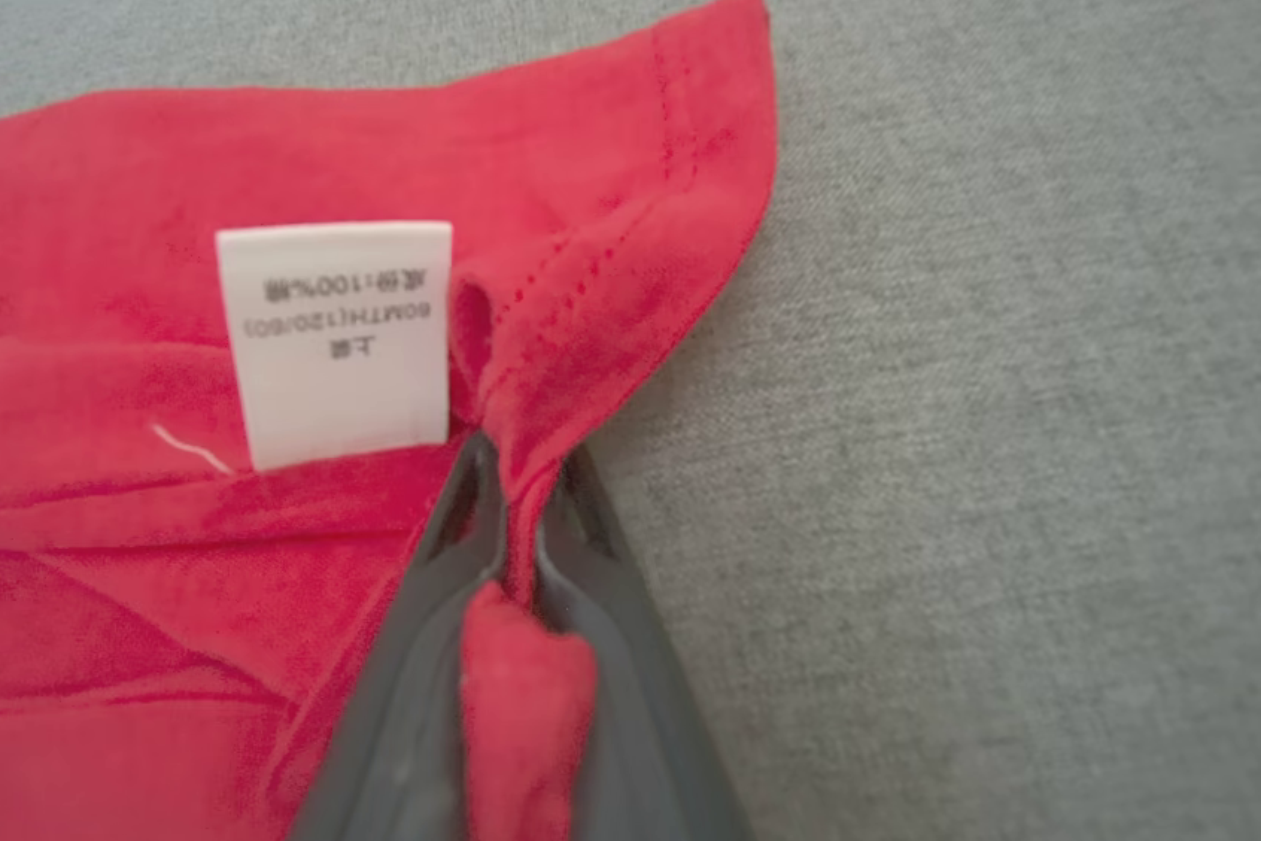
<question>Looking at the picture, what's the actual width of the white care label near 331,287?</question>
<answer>2.7 centimetres</answer>
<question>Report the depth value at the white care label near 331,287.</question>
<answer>9.0 centimetres</answer>
